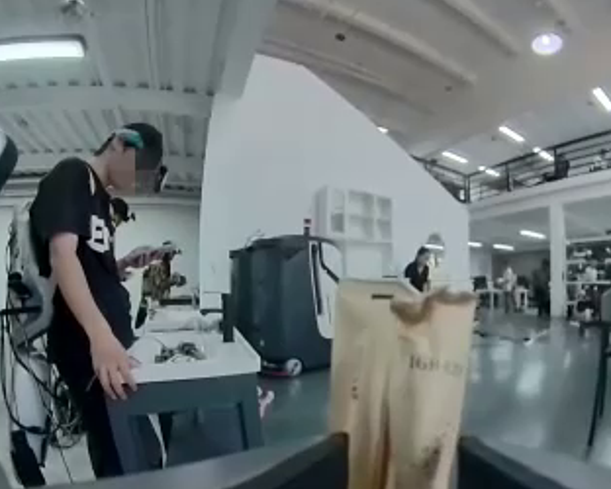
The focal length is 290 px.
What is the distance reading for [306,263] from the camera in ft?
7.622

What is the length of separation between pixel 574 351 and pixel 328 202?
3249mm

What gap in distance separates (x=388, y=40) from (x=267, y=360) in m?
6.885

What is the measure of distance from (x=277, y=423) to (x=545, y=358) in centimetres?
226.5

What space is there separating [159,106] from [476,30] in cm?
639.6

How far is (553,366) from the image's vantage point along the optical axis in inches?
63.67

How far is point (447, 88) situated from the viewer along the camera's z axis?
7.085 m

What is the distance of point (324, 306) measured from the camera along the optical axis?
7.544ft

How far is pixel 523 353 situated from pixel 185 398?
280.2 cm

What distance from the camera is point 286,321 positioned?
221.8 cm

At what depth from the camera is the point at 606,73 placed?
359.8cm

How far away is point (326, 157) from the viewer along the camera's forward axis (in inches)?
151.75

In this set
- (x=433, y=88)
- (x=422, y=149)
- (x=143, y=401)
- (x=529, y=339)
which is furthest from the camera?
(x=422, y=149)

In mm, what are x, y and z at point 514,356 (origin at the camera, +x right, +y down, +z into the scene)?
(1827, 994, 2046)

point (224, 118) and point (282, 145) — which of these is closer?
point (224, 118)

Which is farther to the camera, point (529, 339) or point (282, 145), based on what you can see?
point (282, 145)

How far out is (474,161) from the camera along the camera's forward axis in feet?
27.867

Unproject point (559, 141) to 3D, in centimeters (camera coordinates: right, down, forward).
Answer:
(692.8, -335.4, 632.2)

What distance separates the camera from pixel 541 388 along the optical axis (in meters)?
1.284

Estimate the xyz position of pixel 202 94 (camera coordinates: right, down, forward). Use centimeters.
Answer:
(-110.8, -153.4, 306.7)

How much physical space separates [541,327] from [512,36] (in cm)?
636.1

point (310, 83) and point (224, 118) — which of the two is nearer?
point (224, 118)

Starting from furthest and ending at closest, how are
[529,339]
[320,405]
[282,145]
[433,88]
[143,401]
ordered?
[433,88]
[282,145]
[529,339]
[320,405]
[143,401]
